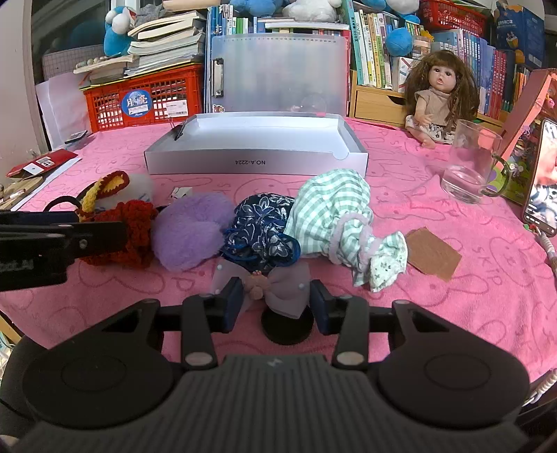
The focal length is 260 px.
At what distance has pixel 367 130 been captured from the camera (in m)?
0.502

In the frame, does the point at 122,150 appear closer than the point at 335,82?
Yes

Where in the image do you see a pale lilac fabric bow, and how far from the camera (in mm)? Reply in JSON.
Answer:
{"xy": [284, 291], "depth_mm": 162}

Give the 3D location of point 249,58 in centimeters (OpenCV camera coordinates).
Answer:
(-6.0, -37.7, 51.1)

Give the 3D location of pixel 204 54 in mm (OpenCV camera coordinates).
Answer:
(-173, -406, 520)

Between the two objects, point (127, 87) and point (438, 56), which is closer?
point (438, 56)

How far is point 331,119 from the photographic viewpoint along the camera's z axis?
1.583ft

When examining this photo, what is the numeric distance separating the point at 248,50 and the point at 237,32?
0.208 feet

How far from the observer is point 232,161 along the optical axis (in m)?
0.314

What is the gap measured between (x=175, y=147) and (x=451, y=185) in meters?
0.429

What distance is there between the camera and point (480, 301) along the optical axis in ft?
0.520

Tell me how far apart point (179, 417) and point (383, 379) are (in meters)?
0.043

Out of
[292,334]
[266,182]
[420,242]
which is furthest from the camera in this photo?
[266,182]

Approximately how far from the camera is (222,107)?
21.91 inches

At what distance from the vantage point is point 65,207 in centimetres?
26.6

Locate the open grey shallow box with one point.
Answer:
[256, 148]

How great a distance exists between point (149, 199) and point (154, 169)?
10.5 cm

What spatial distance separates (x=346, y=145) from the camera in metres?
0.412

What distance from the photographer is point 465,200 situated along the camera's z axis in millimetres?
281
